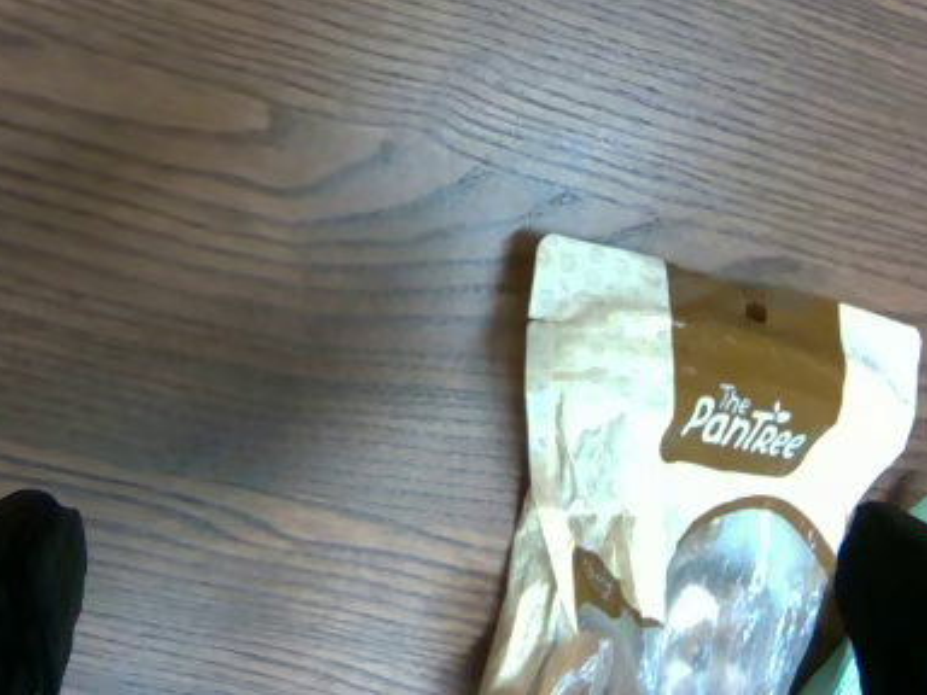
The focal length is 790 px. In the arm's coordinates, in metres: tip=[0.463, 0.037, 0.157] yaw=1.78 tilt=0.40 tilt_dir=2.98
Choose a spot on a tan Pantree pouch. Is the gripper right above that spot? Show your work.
Tan Pantree pouch: at (723, 394)
Spot straight below the gripper: (370, 323)
Offset right in the picture ≈ 0.104 m
Offset up in the picture ≈ -0.017 m
Picture right, in the arm's axes = (cos(yaw), sin(yaw)) = (cos(1.78), sin(1.78)) = (-0.208, 0.978)
Picture up, in the arm's axes = (-sin(yaw), cos(yaw)) = (-0.978, -0.208)
Move = offset right × picture right + offset up × picture up = 0.104 × (-0.208, 0.978) + (-0.017) × (-0.978, -0.208) = (-0.005, 0.105) m
Target = tip + move = (0.463, 0.037) + (-0.005, 0.105) = (0.458, 0.142) m
Distance to move = √((-0.005)² + 0.105²) = 0.105 m
Lined up (within 0.02 m)? 0.105 ≥ 0.02, so no
